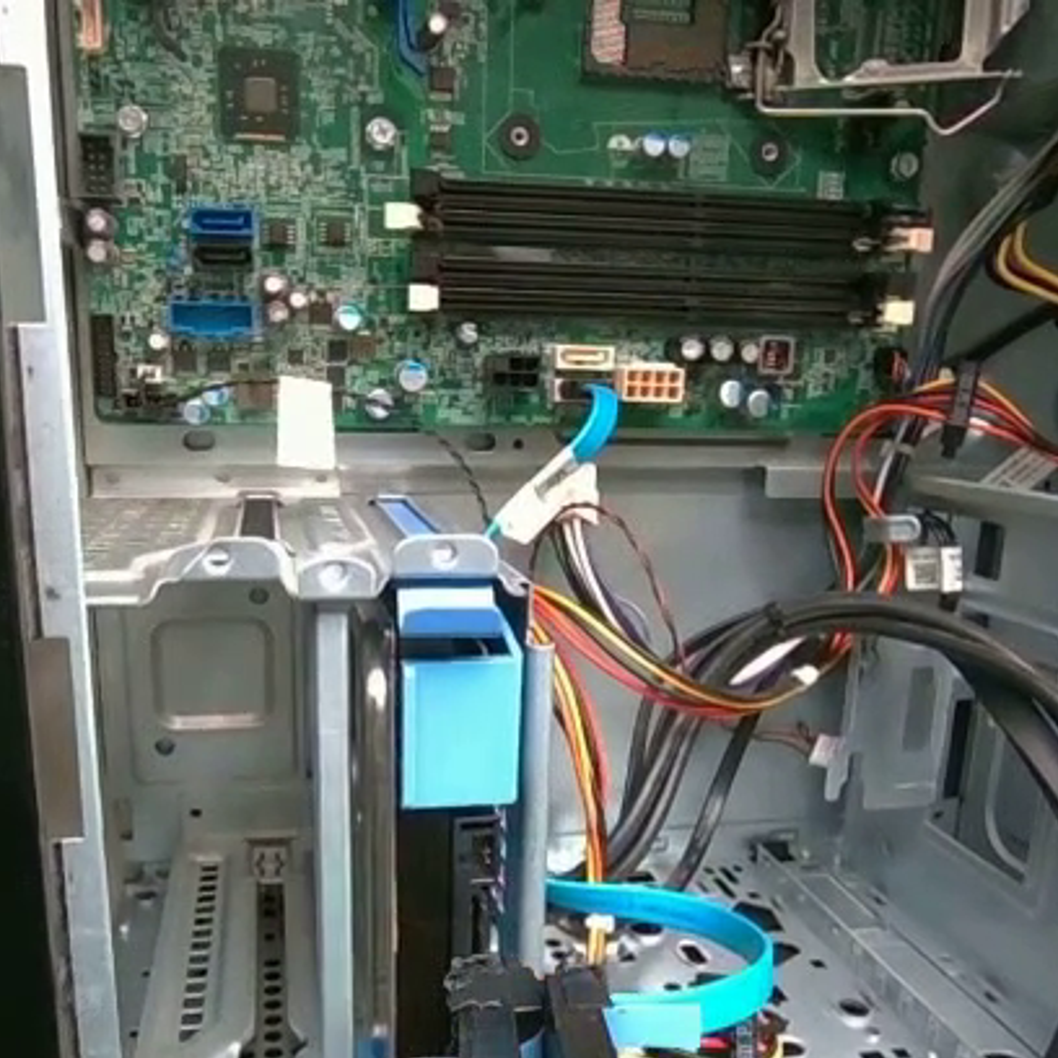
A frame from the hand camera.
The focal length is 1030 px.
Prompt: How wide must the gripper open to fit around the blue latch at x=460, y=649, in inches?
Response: Roughly 0.8 in.

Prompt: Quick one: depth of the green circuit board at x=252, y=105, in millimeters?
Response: Looks like 273 mm.

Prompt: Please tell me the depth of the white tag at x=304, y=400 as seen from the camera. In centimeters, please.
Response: Its depth is about 24.6 cm.

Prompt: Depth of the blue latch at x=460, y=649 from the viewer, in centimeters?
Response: It's roughly 17.7 cm from the lens.

